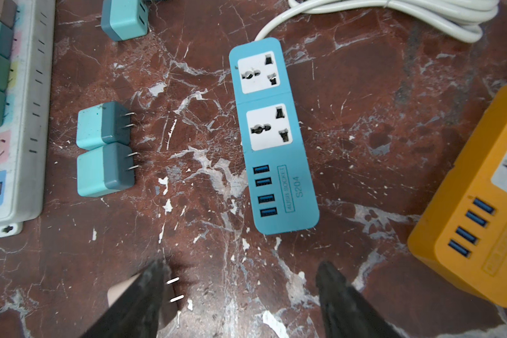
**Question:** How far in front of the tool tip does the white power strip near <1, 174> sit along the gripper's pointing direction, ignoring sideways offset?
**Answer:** 12.4 centimeters.

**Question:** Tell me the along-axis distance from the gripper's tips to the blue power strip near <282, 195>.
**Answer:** 7.2 centimeters.

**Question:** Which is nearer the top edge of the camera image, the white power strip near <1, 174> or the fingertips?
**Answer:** The white power strip near <1, 174>.

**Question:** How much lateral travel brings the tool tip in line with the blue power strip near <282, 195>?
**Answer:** 3.3 centimeters to the right.

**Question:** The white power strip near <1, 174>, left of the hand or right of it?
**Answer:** Left.

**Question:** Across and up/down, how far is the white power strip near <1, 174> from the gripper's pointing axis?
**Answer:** 24.7 centimeters to the left, 3.5 centimeters down.

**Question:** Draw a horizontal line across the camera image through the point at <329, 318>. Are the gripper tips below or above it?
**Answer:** Above.

